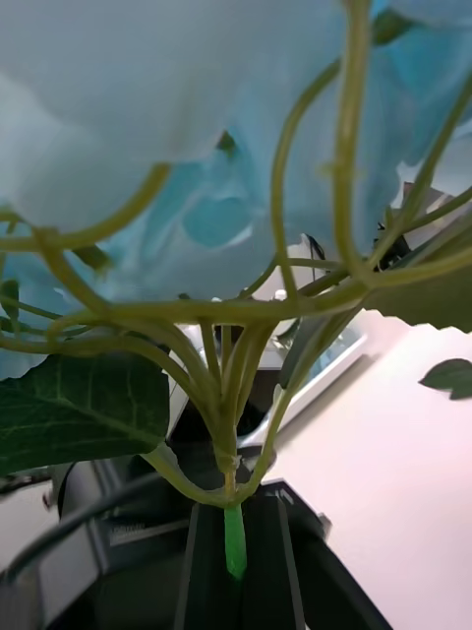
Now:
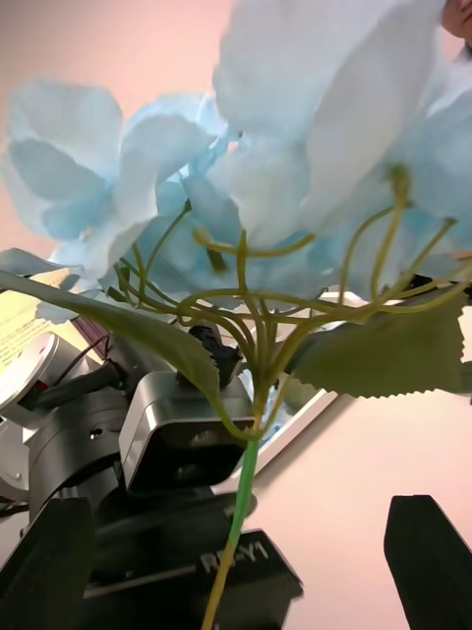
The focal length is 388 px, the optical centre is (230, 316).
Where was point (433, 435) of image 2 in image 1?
[415, 426]
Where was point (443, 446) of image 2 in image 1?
[425, 436]
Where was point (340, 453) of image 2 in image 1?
[327, 442]
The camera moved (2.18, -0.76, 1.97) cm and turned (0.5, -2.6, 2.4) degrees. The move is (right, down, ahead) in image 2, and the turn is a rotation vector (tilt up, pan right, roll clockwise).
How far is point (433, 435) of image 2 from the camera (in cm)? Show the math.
Same point in image 1: (415, 426)
Lens distortion: small
Corrected for the turn = (415, 426) rotated by (-0.5, 2.6, -2.4) degrees = (442, 424)
Shift in y = 424 − 435 = -11 px
Pixels from centre = 424 − 316 = 108 px
Depth = (focal length × move down − pixels from centre × move ahead) ÷ shift = (388 × (-0.76) − 108 × 1.97) ÷ (-11) = (-294.88 − 212.76) ÷ (-11) = -507.64 ÷ (-11) = 46.1 cm
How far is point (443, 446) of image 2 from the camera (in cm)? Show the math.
Same point in image 1: (425, 436)
Lens distortion: small
Corrected for the turn = (425, 436) rotated by (-0.5, 2.6, -2.4) degrees = (453, 434)
Shift in y = 434 − 446 = -12 px
Pixels from centre = 434 − 316 = 118 px
Depth = (focal length × move down − pixels from centre × move ahead) ÷ shift = (388 × (-0.76) − 118 × 1.97) ÷ (-12) = (-294.88 − 232.46) ÷ (-12) = -527.34 ÷ (-12) = 43.9 cm
